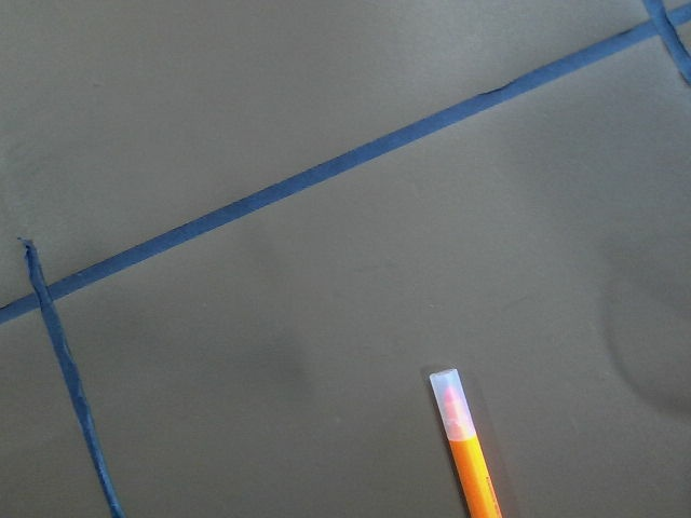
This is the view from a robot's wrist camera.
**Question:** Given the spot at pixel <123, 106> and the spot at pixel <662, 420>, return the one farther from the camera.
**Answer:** The spot at pixel <123, 106>.

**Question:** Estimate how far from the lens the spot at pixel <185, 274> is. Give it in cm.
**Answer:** 30.2 centimeters.

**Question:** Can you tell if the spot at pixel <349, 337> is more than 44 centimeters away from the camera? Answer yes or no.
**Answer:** No.

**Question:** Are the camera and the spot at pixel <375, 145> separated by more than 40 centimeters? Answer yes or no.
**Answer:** No.

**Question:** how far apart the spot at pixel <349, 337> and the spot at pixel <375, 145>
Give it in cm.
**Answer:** 11.4 centimeters.

